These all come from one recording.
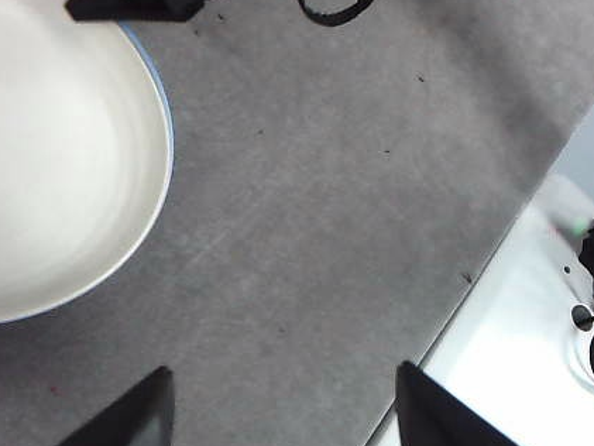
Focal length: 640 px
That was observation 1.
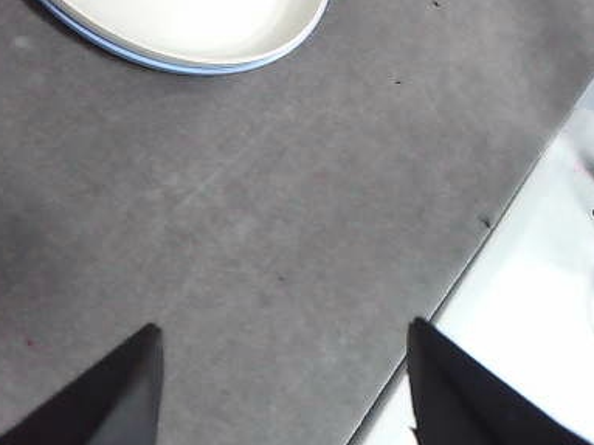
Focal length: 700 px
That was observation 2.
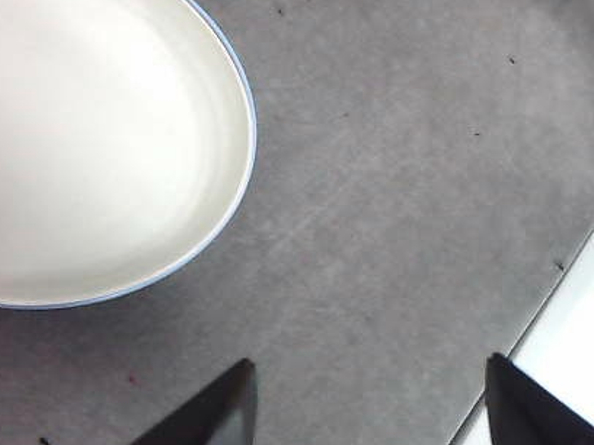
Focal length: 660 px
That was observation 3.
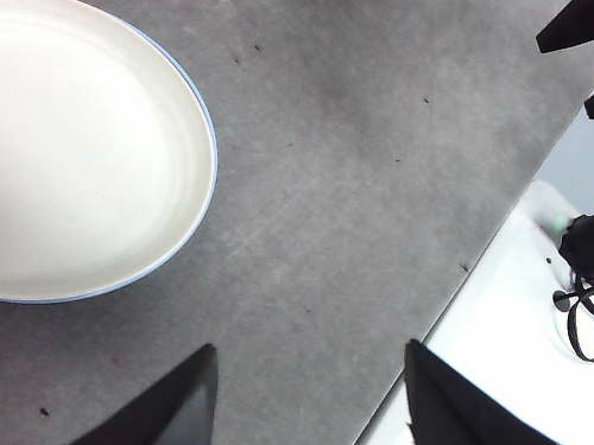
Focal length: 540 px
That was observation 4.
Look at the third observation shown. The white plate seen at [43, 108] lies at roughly 13.2 inches from the camera.
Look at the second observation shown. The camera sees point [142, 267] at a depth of 13.6 inches.
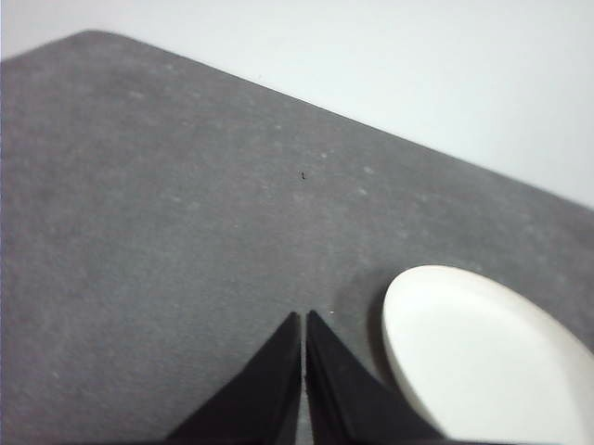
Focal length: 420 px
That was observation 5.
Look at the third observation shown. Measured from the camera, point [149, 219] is 12.8 inches away.
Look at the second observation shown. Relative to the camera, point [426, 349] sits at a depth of 4.3 inches.
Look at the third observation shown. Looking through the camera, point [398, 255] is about 15.5 inches away.
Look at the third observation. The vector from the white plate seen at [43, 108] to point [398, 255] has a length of 8.1 inches.
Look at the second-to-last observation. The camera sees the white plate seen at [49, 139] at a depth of 12.9 inches.
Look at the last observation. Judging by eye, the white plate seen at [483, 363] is 12.6 inches from the camera.
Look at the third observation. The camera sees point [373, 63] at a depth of 17.2 inches.
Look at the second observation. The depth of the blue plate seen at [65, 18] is 13.7 inches.
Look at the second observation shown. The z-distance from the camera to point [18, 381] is 12.1 inches.
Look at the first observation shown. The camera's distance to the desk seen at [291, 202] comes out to 16.1 inches.
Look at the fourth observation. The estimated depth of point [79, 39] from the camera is 13.6 inches.
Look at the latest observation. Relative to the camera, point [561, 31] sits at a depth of 25.1 inches.
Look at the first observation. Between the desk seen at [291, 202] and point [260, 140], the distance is 1.8 inches.
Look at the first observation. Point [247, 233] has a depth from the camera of 15.2 inches.
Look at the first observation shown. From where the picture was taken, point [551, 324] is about 18.4 inches away.
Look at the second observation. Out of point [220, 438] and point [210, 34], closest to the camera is point [220, 438].
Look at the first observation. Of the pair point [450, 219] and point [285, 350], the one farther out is point [450, 219].
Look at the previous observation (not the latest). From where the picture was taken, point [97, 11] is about 13.7 inches away.
